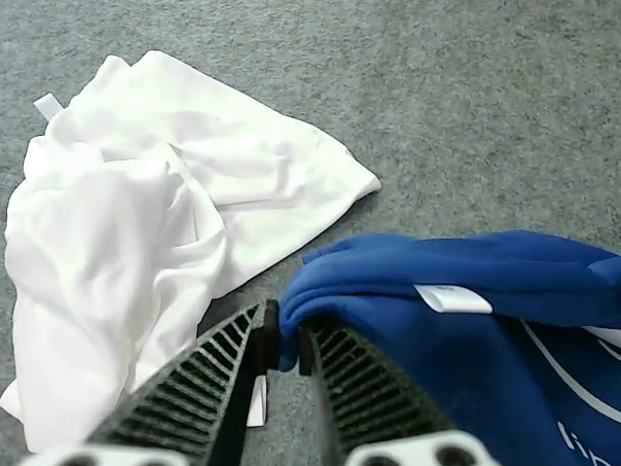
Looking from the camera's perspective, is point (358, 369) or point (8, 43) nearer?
point (358, 369)

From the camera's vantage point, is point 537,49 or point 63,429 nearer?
point 63,429

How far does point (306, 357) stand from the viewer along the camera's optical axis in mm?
119

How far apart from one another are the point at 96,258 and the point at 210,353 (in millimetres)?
148

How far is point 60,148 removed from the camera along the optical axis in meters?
0.29

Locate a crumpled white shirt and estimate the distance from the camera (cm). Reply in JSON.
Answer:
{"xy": [137, 236], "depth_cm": 23.7}

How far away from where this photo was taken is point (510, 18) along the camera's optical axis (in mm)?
334

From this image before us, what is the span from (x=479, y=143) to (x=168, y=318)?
0.21 m

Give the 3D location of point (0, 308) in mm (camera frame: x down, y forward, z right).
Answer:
(46, 283, -190)

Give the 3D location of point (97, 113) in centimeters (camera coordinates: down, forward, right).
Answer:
(-8.0, 31.2, -14.3)

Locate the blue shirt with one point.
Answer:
(477, 317)

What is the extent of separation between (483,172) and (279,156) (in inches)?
5.00

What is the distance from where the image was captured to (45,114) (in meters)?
0.32

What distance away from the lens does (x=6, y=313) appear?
28.1cm

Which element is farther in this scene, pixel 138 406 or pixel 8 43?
pixel 8 43

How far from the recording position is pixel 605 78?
30.8cm

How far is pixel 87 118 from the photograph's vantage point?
12.19 inches

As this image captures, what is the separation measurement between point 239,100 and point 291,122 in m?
0.04

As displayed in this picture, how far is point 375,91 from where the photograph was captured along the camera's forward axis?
1.048ft
